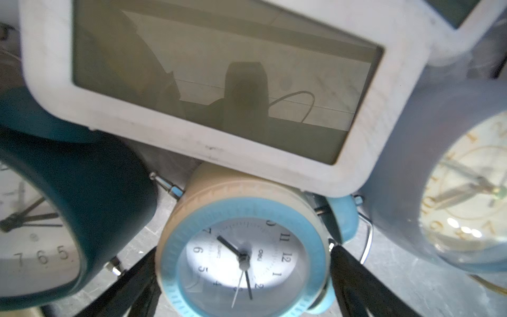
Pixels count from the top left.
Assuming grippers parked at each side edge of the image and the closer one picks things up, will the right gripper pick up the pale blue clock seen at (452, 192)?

yes

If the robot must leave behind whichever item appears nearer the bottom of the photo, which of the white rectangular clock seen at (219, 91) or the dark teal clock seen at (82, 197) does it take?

the white rectangular clock

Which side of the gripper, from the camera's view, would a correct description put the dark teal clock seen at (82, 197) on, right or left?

left

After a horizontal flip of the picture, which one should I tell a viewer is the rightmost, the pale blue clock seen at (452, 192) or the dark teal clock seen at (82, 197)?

the dark teal clock

